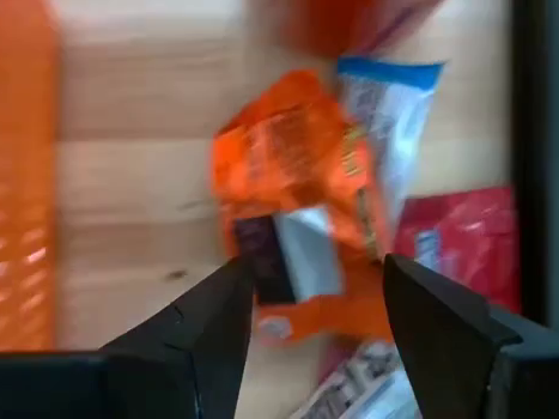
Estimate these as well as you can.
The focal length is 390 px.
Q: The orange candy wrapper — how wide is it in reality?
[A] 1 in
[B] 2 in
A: B
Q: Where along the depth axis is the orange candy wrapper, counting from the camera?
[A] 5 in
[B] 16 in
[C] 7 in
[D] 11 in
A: A
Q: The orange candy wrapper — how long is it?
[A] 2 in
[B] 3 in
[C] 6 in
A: B
